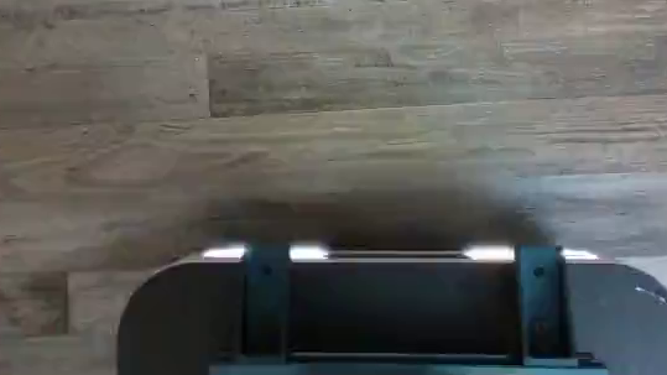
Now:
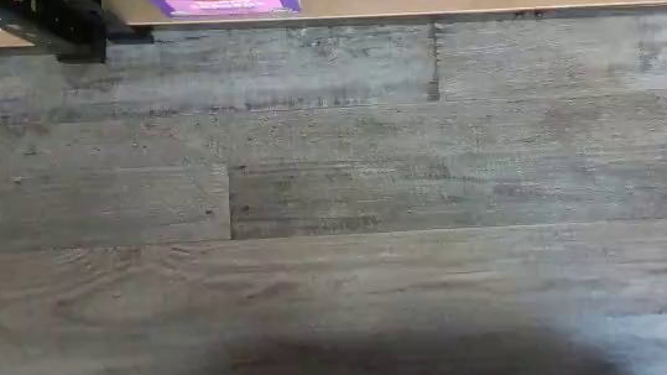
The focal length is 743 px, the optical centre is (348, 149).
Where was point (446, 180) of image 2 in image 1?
[389, 67]
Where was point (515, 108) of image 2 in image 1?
[447, 7]
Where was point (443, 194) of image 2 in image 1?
[387, 79]
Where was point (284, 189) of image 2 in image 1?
[254, 76]
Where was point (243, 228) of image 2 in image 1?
[221, 108]
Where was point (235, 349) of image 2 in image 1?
[216, 206]
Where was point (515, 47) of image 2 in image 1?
out of view
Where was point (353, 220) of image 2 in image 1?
[312, 101]
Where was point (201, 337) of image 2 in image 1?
[187, 196]
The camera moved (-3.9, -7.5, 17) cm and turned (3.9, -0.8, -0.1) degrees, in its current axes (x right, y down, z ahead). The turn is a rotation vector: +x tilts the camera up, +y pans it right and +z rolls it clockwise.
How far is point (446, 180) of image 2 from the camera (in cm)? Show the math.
In image 1: (389, 67)
Lens distortion: small
With the camera's turn undone = (389, 67) rotated by (-3.9, 0.8, 0.1) degrees = (399, 118)
Parallax in y = 118 - 180 = -62 px
Pixels from centre = 118 - 149 = -31 px
Depth = (focal length * move down - pixels from centre * move ahead) / parallax = (743 * (-7.5) - (-31) * 17) / (-62) = (-5572.5 - (-527)) / (-62) = -5045.5 / (-62) = 81.4 cm
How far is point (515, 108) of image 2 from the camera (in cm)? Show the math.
In image 1: (447, 7)
Lens distortion: small
With the camera's turn undone = (447, 7) rotated by (-3.9, 0.8, 0.1) degrees = (457, 59)
Parallax in x = 457 - 515 = -58 px
Pixels from centre = 457 - 348 = 109 px
Depth = (focal length * move right - pixels from centre * move ahead) / parallax = (743 * (-3.9) - 109 * 17) / (-58) = (-2897.7 - 1853) / (-58) = -4750.7 / (-58) = 81.9 cm
